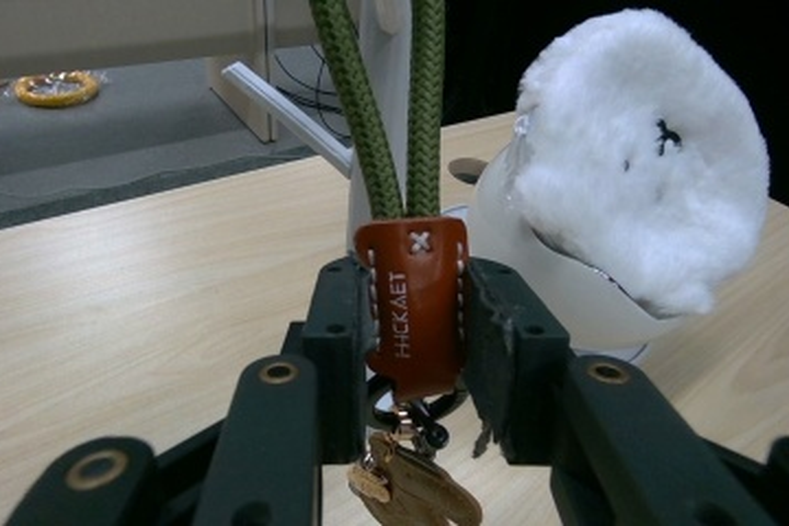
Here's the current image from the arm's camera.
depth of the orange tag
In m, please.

0.096

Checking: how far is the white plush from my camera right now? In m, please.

0.228

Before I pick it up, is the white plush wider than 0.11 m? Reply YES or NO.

YES

